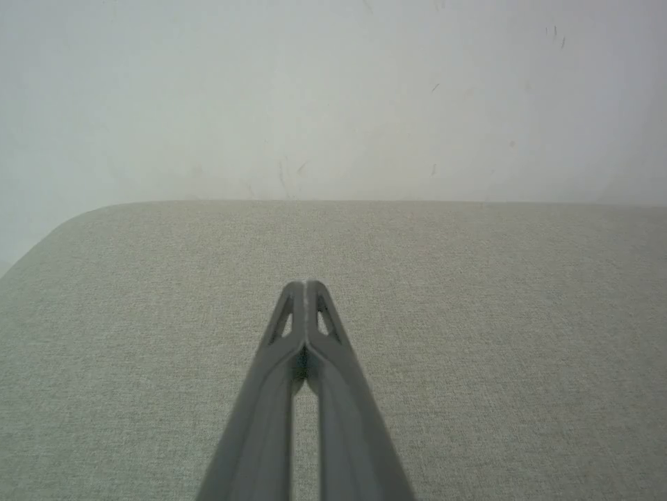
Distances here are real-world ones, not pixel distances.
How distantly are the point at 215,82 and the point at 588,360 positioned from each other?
1.750 feet

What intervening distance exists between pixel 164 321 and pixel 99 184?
0.43 metres

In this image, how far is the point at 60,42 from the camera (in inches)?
17.17

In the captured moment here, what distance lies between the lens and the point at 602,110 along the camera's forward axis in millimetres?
563

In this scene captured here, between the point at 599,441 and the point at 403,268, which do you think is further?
the point at 403,268

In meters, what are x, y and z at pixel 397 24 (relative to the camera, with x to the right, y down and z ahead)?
(0.089, -0.315, 0.468)

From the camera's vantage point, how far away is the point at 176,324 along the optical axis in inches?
10.19

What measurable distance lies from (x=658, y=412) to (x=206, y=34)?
59.3 centimetres

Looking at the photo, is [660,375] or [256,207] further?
[256,207]

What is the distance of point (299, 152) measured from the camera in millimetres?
557

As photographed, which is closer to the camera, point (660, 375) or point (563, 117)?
point (660, 375)

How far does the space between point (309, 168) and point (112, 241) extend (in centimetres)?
32.1

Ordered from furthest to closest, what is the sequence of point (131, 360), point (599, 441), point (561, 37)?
point (561, 37) → point (131, 360) → point (599, 441)

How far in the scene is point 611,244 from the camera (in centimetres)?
32.8

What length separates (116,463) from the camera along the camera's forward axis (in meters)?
0.18

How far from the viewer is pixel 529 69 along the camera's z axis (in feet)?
1.70

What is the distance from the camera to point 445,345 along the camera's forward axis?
23.8 cm

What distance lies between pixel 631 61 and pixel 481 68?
0.24 metres

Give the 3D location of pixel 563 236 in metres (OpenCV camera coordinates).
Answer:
(0.222, -0.014, 0.339)

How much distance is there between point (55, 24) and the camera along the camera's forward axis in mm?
423

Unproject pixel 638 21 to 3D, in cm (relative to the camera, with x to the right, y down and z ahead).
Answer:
(45.2, -33.9, 49.0)

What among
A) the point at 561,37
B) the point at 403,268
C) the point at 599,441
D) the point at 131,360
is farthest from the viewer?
the point at 561,37

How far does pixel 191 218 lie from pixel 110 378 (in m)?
0.20
